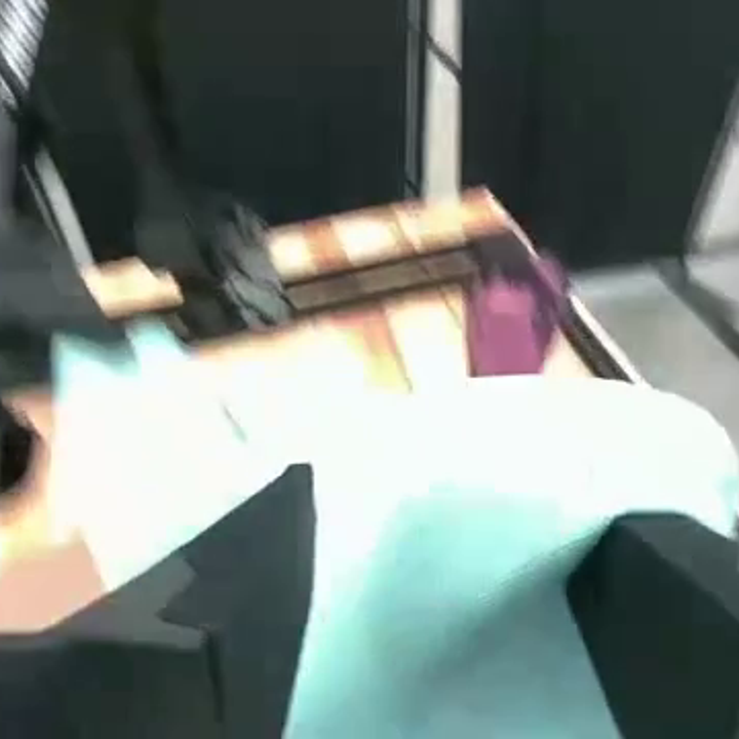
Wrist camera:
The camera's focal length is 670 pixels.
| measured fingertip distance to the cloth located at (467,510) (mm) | 22 |
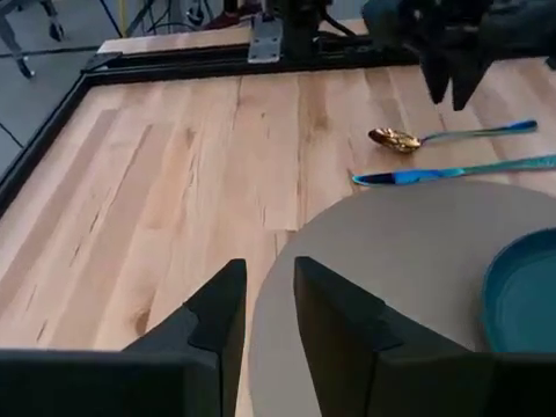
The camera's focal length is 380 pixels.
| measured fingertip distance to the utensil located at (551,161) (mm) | 448 |
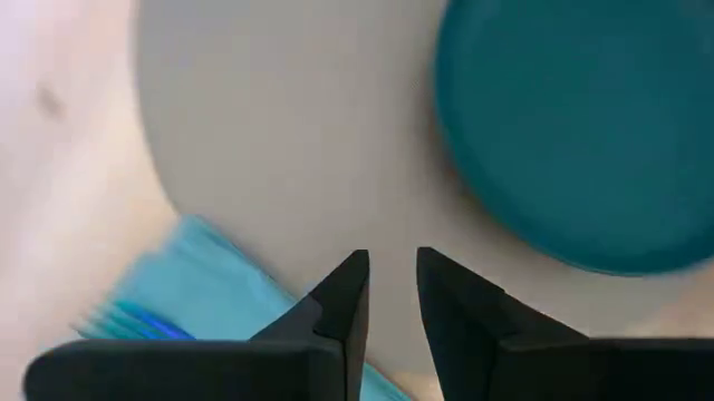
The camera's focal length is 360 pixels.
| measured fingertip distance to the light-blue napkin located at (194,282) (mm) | 131 |
